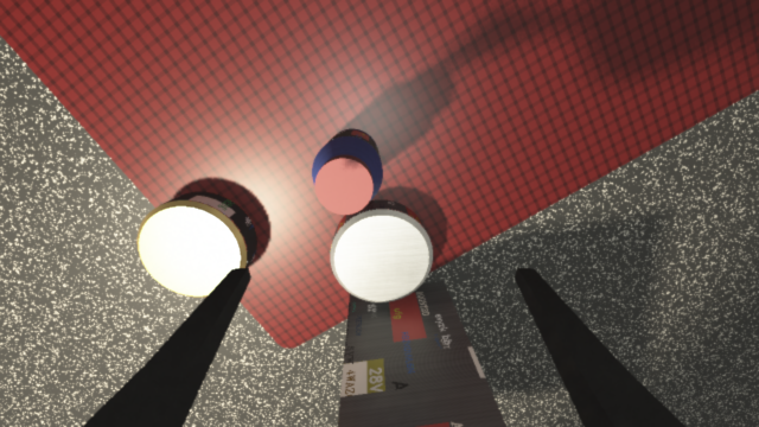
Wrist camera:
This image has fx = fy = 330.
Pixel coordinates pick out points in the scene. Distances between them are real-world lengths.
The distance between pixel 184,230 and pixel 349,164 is 16 cm.
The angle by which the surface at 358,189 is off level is 0 degrees.
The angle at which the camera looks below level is 71 degrees.
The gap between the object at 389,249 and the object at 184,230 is 7 cm.
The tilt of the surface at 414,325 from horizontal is 90 degrees.
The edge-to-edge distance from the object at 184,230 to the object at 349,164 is 8 cm.
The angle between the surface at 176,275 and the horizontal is 0 degrees.
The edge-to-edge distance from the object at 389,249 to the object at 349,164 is 2 cm.
